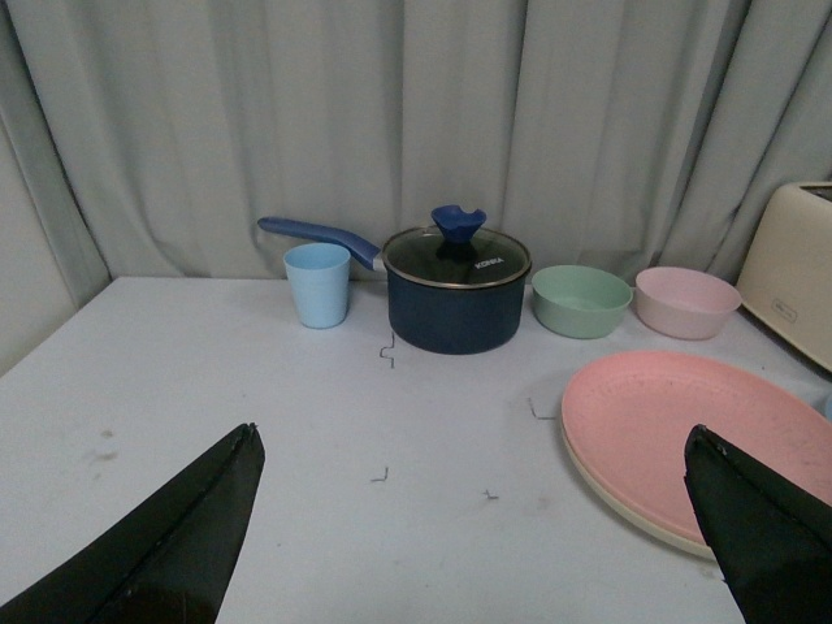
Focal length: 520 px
[INFO] left/right shift for the pink plate located at column 676, row 421: 231 millimeters to the right.
[INFO] the pink plate located at column 676, row 421 distance from lens: 474 millimeters.
